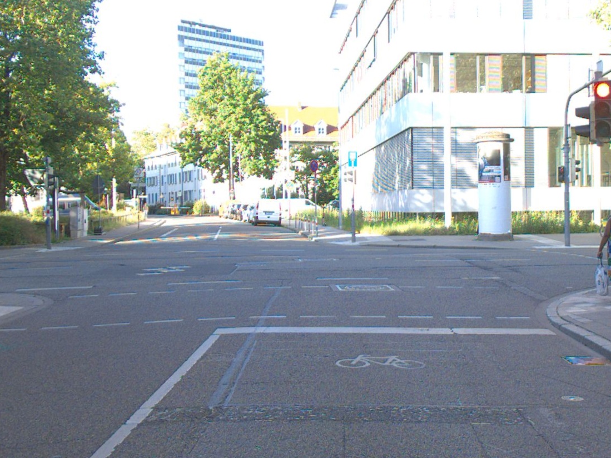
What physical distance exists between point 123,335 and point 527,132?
1521 inches

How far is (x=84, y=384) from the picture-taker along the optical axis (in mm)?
8463

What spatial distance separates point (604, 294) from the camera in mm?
13816

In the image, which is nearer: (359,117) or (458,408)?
(458,408)

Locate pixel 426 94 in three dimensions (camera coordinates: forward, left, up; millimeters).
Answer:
(46543, -6307, 6723)

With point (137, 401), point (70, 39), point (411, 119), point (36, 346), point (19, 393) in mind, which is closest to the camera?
point (137, 401)

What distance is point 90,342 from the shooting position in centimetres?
1120

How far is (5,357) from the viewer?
10.2 metres

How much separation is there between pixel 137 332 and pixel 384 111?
4843cm

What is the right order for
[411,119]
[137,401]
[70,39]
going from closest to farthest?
[137,401] → [70,39] → [411,119]

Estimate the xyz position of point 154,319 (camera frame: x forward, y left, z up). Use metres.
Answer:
(13.03, 2.13, -1.22)

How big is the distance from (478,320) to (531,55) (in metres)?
37.5

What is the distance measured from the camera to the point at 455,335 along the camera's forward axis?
1082 cm

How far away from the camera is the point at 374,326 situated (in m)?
11.5

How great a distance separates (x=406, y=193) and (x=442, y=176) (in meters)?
2.43

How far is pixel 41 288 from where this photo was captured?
18536 millimetres

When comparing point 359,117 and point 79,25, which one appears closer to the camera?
point 79,25

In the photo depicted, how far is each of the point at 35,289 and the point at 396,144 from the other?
3628 centimetres

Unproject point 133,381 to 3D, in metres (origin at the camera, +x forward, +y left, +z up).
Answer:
(8.36, 1.55, -1.31)

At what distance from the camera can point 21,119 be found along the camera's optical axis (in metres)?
43.1

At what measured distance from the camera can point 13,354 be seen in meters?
10.6

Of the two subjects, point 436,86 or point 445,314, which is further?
point 436,86

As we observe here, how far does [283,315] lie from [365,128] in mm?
59750
